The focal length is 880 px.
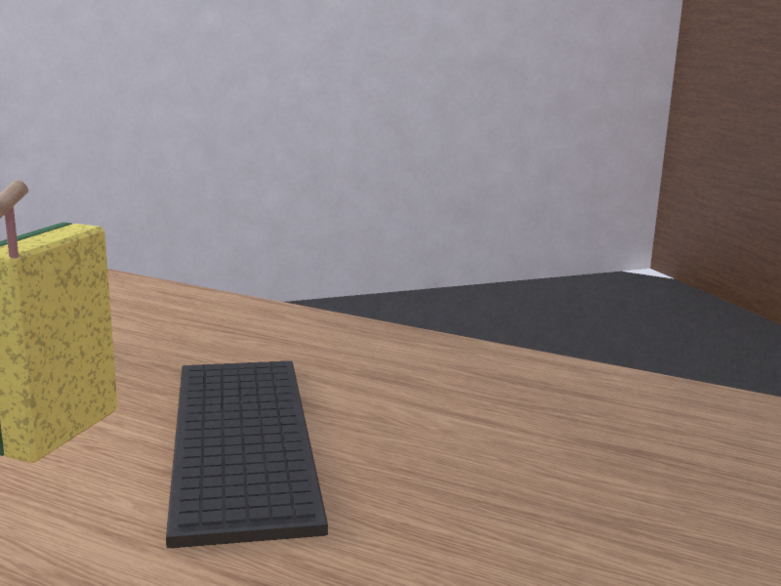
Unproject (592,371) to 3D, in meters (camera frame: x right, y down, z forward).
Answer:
(0.249, 0.097, 1.091)

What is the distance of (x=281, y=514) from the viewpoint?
732 mm

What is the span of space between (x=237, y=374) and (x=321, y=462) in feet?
0.683

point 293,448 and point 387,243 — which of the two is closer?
point 293,448

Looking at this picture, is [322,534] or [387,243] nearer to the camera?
[322,534]

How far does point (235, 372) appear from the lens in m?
1.014

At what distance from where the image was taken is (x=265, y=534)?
0.721m

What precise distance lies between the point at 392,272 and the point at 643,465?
135.23 inches

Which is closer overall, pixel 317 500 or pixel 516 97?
pixel 317 500

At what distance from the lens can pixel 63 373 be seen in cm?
40.9

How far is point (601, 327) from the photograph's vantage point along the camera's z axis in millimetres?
3897

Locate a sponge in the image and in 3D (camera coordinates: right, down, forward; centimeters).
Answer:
(54, 339), at (-15.2, 2.1, 39.9)

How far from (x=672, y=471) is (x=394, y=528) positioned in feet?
0.956

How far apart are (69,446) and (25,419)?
0.510m

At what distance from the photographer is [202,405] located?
3.064 feet

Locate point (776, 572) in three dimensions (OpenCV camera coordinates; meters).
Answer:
(0.307, 0.222, 0.702)

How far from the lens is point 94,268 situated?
42.0cm

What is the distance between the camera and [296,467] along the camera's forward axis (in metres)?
0.808
